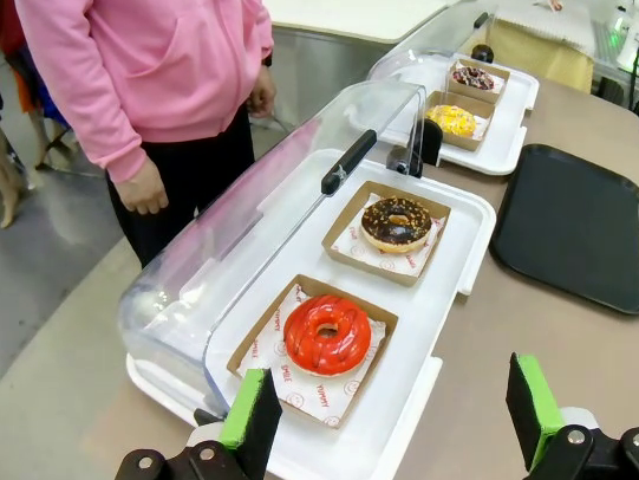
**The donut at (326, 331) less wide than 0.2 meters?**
Yes.

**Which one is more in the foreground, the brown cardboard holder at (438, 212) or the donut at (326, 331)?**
The donut.

